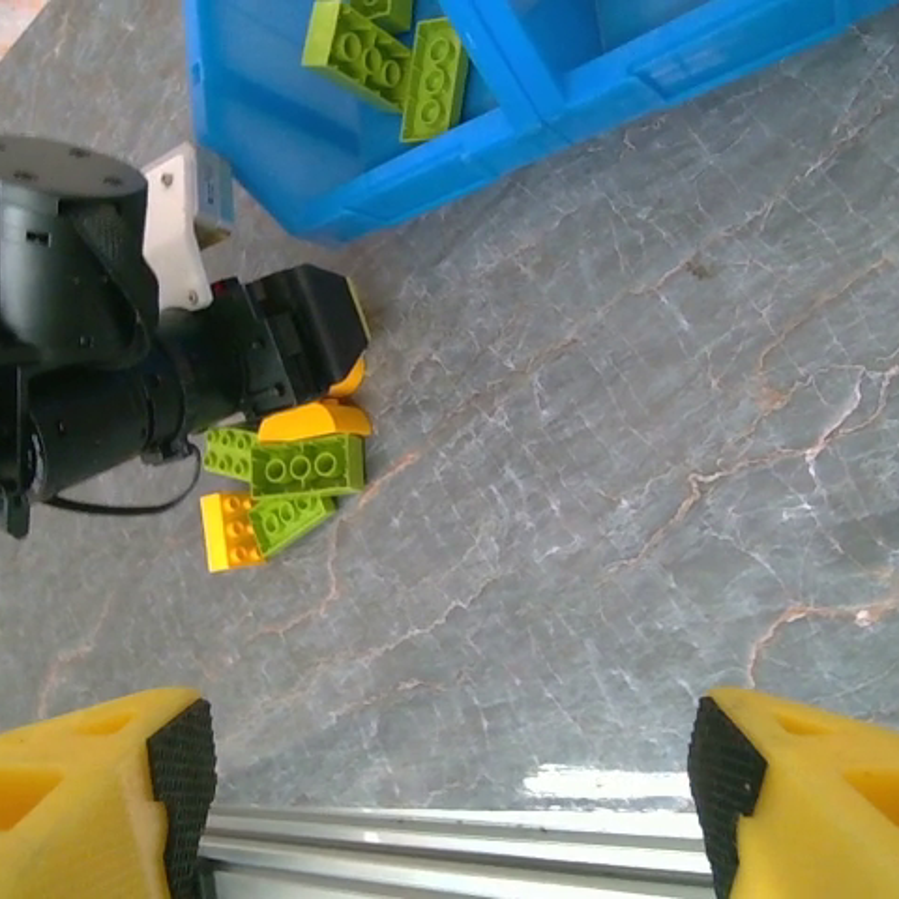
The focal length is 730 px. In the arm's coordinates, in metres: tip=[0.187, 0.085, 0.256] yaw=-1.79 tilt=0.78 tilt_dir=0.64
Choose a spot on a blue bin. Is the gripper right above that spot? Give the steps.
Blue bin: at (566, 70)
Spot straight below the gripper: (817, 544)
Gap right in the picture ≈ -0.082 m
Gap up in the picture ≈ 0.195 m
Picture right, in the arm's axes = (cos(yaw), sin(yaw)) = (cos(-1.79), sin(-1.79)) = (-0.217, -0.976)
Picture up, in the arm's axes = (-sin(yaw), cos(yaw)) = (0.976, -0.217)
Move = gap right * picture right + gap up * picture up = -0.082 * (-0.217, -0.976) + 0.195 * (0.976, -0.217) = (0.208, 0.038) m
Goal = tip + move = (0.187, 0.085) + (0.208, 0.038) = (0.395, 0.123) m
Length of the move = sqrt(0.208^2 + 0.038^2) = 0.211 m
Lined up (within 0.02 m)? 0.211 >= 0.02, so no
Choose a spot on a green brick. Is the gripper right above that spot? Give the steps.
Green brick: at (437, 75)
Spot straight below the gripper: (817, 544)
Gap right in the picture ≈ -0.177 m
Gap up in the picture ≈ 0.238 m
Picture right, in the arm's axes = (cos(yaw), sin(yaw)) = (cos(-1.79), sin(-1.79)) = (-0.217, -0.976)
Picture up, in the arm's axes = (-sin(yaw), cos(yaw)) = (0.976, -0.217)
Move = gap right * picture right + gap up * picture up = -0.177 * (-0.217, -0.976) + 0.238 * (0.976, -0.217) = (0.271, 0.121) m
Goal = tip + move = (0.187, 0.085) + (0.271, 0.121) = (0.458, 0.206) m
Length of the move = sqrt(0.271^2 + 0.121^2) = 0.297 m
Lined up (within 0.02 m)? 0.297 >= 0.02, so no
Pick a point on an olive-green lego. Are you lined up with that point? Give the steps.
Olive-green lego: at (324, 467)
Spot straight below the gripper: (817, 544)
Gap right in the picture ≈ -0.256 m
Gap up in the picture ≈ 0.030 m
Picture right, in the arm's axes = (cos(yaw), sin(yaw)) = (cos(-1.79), sin(-1.79)) = (-0.217, -0.976)
Picture up, in the arm's axes = (-sin(yaw), cos(yaw)) = (0.976, -0.217)
Move = gap right * picture right + gap up * picture up = -0.256 * (-0.217, -0.976) + 0.030 * (0.976, -0.217) = (0.085, 0.243) m
Goal = tip + move = (0.187, 0.085) + (0.085, 0.243) = (0.272, 0.328) m
Length of the move = sqrt(0.085^2 + 0.243^2) = 0.257 m
Lined up (within 0.02 m)? 0.257 >= 0.02, so no
